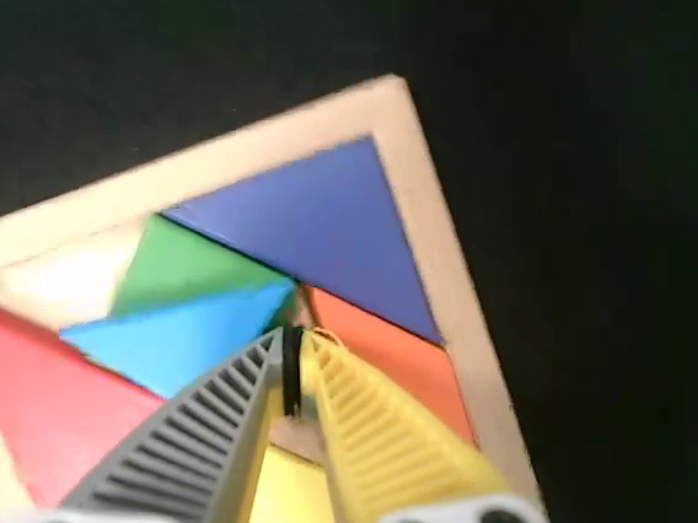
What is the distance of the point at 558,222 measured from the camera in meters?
0.136

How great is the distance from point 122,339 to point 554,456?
0.108m

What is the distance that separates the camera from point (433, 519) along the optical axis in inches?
2.88

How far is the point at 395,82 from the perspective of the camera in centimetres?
12.3

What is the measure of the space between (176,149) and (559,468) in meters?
0.122

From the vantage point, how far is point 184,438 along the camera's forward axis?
89mm

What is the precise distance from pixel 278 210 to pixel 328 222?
0.038ft

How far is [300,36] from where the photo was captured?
0.124 meters

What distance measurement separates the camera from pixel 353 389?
0.350 feet

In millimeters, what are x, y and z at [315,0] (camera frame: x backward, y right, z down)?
(-123, -7, -57)

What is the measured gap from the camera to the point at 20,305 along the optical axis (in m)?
0.123

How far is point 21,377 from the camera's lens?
122 mm

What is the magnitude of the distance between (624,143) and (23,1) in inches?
5.45

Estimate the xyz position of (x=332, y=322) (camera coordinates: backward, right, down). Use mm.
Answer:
(-128, -4, 14)
